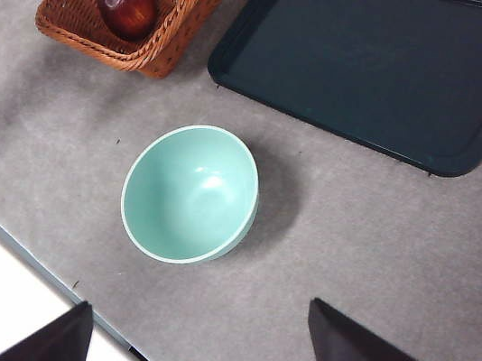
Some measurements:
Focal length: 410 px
tool tip to the plum located at [128, 14], in tool frame
I need it in cm. Answer in JSON. Count right and down and forward as positive.
Answer: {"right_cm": -7.8, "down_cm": -11.5, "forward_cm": 38.8}
if the hand moves 20 centimetres straight ahead, does it still fall short of the bowl located at [189, 193]
Answer in JSON.
Answer: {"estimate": true}
Which way should the end effector shift to line up with the bowl located at [189, 193], left or right? Answer in JSON.
Answer: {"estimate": "left"}
Starting from the current fingertip position, how should the arm move in the gripper frame to reach the basket located at [162, 50]? I need it in cm. Answer in JSON. Use signs: + is right and down and forward.
Answer: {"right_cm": -3.7, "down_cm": -7.9, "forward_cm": 32.2}
